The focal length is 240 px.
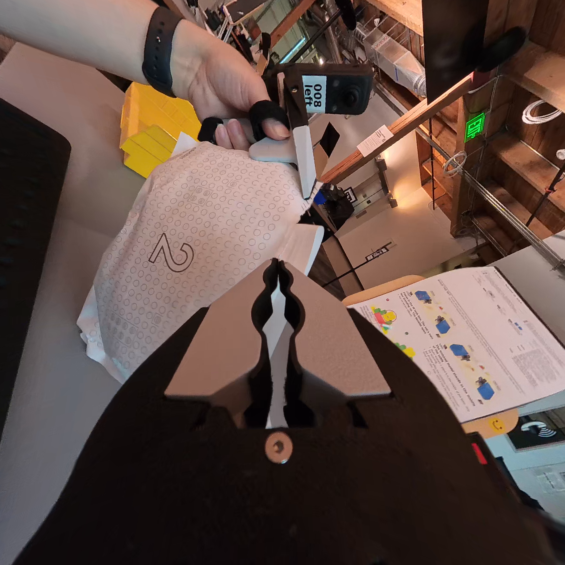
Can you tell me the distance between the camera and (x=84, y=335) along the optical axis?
0.23 metres

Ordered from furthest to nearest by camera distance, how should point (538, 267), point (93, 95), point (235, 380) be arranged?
point (538, 267) → point (93, 95) → point (235, 380)

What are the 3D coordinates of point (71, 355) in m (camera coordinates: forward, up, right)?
(0.220, -0.068, -0.196)

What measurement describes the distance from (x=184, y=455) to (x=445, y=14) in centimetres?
373.9

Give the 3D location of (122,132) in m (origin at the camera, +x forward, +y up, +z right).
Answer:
(0.391, 0.247, -0.264)

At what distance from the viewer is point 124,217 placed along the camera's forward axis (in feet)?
1.15

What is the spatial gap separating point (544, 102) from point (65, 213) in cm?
448.6

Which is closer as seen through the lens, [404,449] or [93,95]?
[404,449]

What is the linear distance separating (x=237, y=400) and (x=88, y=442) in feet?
0.12

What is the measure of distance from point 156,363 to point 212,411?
0.084 ft

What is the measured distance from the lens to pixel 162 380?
0.224ft

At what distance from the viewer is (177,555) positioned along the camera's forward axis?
38mm

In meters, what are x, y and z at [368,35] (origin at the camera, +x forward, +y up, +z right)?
(4.347, 4.525, 1.573)

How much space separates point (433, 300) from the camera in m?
0.54

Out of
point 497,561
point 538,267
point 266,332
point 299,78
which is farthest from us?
point 538,267

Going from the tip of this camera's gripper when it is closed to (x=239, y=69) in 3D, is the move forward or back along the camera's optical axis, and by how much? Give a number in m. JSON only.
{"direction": "forward", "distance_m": 0.069}

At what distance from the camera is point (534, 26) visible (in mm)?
2526

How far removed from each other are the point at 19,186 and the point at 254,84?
0.25 meters

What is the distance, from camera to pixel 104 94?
1.497ft

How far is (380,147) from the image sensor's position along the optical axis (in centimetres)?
334.1

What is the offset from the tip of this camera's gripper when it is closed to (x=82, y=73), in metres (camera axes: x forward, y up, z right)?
(0.281, 0.369, -0.364)

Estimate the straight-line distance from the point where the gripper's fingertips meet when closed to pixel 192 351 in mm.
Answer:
89

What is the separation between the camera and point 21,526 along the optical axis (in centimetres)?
15.5

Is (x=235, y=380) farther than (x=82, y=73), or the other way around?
(x=82, y=73)

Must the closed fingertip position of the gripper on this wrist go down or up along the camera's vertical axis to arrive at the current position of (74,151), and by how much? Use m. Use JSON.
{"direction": "up", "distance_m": 0.172}

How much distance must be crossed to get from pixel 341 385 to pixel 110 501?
54 millimetres

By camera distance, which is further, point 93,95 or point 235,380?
point 93,95
